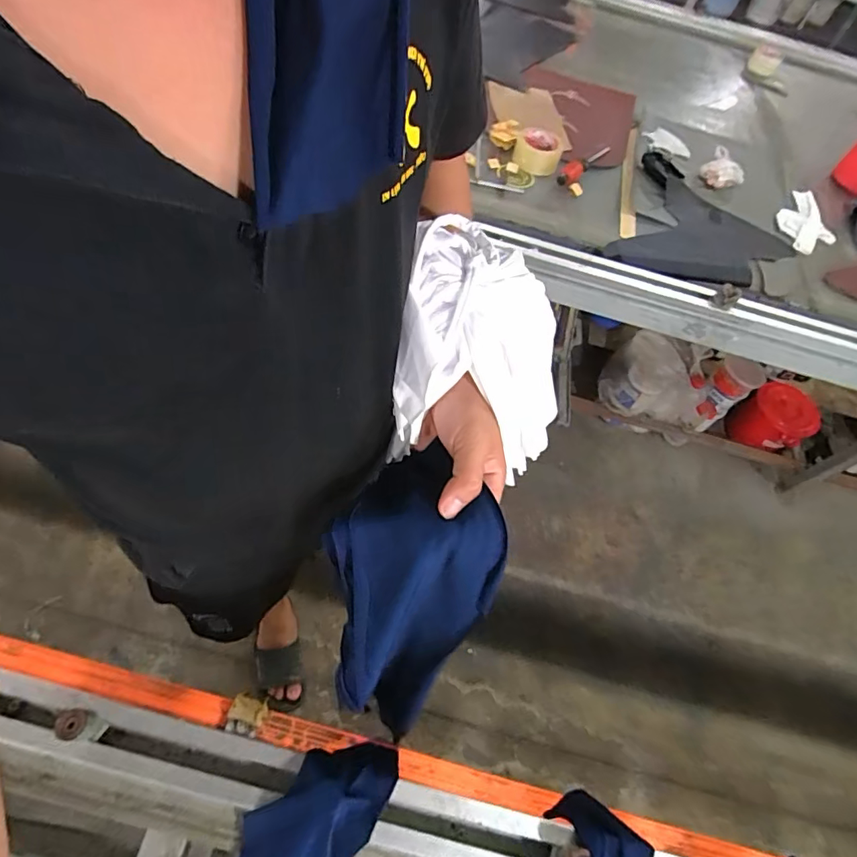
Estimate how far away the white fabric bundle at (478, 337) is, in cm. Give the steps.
Opposite edges: (440, 216), (408, 454)
True size ≈ 19.3 cm
Apparent size = √((440 − 408)² + (454 − 216)²) = 240 px
Focal length ≈ 490 px
Depth = focal length × true size ÷ apparent size = 490 × 19.3 ÷ 240 = 39.4 cm
